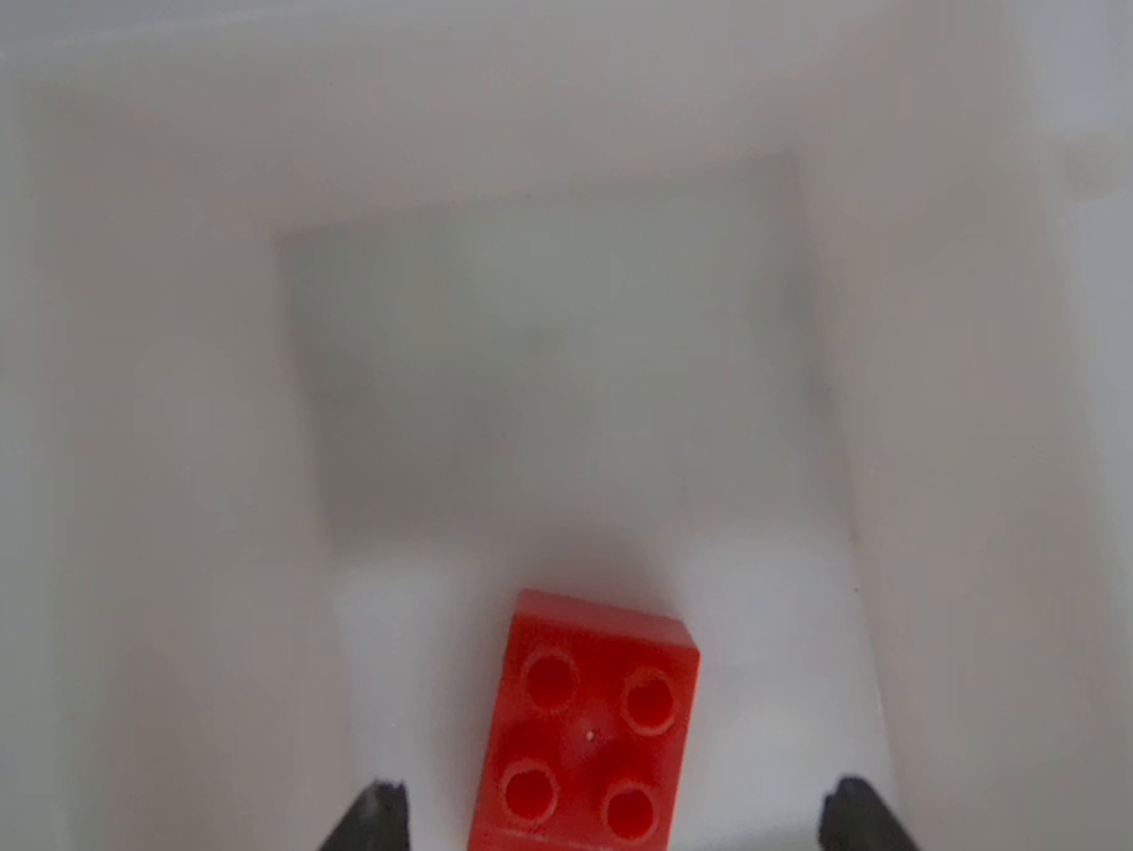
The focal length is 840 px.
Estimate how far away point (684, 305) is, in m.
0.158
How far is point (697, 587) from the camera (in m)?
0.156
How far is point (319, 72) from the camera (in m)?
0.093
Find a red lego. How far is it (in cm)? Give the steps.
Location: (570, 824)
Endpoints: (489, 734), (679, 771)
Span in the image = √((679 - 489)² + (771 - 734)²) = 194 px
Real span ≈ 3.1 cm
Depth = focal length · real span / span in the image = 840 · 3.1 / 194 = 13.4 cm
